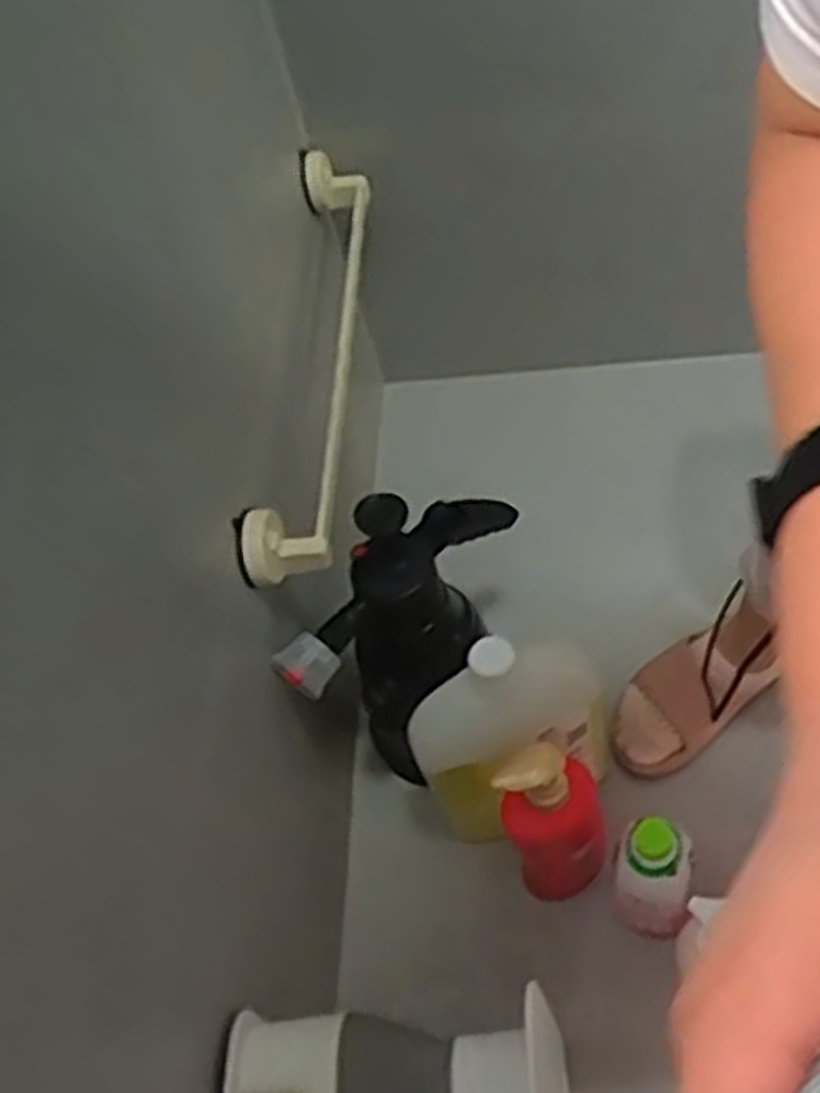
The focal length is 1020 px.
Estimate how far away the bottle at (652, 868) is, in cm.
87.3
